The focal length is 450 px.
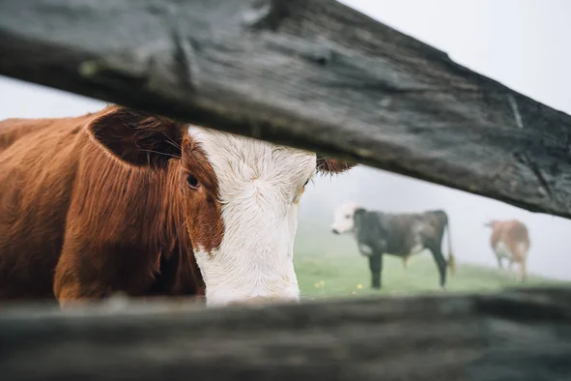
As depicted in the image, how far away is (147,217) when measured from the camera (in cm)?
205

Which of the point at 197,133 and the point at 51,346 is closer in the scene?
the point at 51,346

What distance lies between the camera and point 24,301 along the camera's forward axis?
2285 millimetres

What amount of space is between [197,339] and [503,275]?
12.3m

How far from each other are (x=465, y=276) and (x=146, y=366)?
11.8 meters

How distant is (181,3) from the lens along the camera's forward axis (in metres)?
0.44

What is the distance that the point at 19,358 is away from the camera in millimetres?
346

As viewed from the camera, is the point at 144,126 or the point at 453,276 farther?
the point at 453,276

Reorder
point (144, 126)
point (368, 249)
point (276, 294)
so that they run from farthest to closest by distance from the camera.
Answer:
point (368, 249) > point (144, 126) > point (276, 294)

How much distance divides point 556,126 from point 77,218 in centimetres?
193

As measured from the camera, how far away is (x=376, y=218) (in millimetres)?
9428

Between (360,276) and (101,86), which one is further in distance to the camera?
(360,276)

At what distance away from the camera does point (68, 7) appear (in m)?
0.40

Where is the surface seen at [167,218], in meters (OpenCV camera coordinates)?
(-0.54, 0.13, 2.05)

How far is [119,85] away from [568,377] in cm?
60

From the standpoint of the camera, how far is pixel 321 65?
1.67 feet

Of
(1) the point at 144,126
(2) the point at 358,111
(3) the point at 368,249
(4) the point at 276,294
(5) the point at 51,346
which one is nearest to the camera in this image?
(5) the point at 51,346

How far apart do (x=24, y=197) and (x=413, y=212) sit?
27.2 feet

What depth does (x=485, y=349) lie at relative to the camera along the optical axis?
0.50 metres

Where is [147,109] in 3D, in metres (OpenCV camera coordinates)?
(-0.14, -0.08, 0.45)

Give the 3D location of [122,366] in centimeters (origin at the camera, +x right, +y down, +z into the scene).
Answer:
(-13, 14, 37)

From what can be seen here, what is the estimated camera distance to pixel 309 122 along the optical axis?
0.49 meters

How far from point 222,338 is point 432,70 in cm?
41
